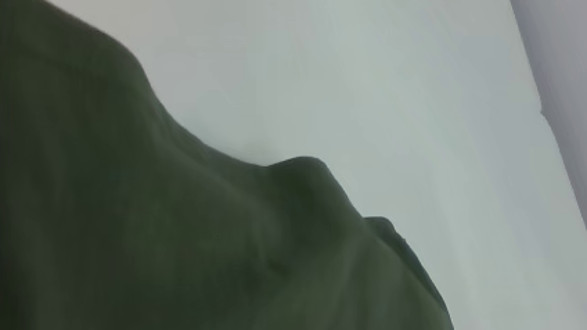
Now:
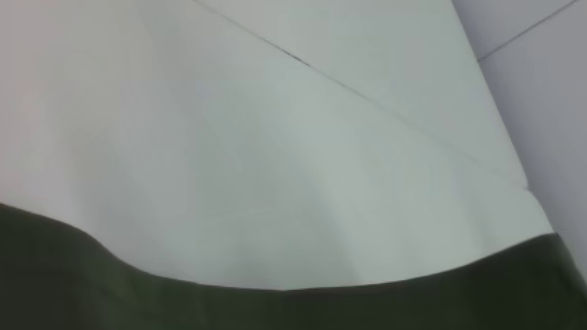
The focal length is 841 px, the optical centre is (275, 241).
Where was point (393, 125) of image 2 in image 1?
[419, 27]
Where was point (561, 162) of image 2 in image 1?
[577, 89]
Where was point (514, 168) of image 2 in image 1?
[530, 90]
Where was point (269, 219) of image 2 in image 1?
[296, 93]
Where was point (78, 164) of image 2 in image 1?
[123, 5]
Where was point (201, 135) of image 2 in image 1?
[238, 0]
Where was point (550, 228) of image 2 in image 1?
[559, 153]
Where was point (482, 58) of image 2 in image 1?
out of view
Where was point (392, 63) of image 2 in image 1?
out of view
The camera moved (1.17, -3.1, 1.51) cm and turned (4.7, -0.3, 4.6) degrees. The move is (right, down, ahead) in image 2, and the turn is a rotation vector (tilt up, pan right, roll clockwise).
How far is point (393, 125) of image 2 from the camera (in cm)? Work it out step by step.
Same point in image 1: (419, 27)
Lens distortion: small
Without the rotation = (419, 27) rotated by (-4.7, 0.3, -4.6) degrees = (406, 88)
Shift in y = 88 − 125 = -37 px
Pixels from centre = 88 − 241 = -153 px
Depth = (focal length × move down − pixels from centre × move ahead) / shift = (841 × (-3.1) − (-153) × 1.51) / (-37) = (-2607.1 − (-231.03)) / (-37) = -2376.07 / (-37) = 64.2 cm
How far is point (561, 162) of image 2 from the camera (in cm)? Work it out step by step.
Same point in image 1: (577, 89)
Lens distortion: small
Without the rotation = (577, 89) rotated by (-4.7, 0.3, -4.6) degrees = (568, 136)
Shift in y = 136 − 162 = -26 px
Pixels from centre = 136 − 241 = -105 px
Depth = (focal length × move down − pixels from centre × move ahead) / shift = (841 × (-3.1) − (-105) × 1.51) / (-26) = (-2607.1 − (-158.55)) / (-26) = -2448.55 / (-26) = 94.2 cm
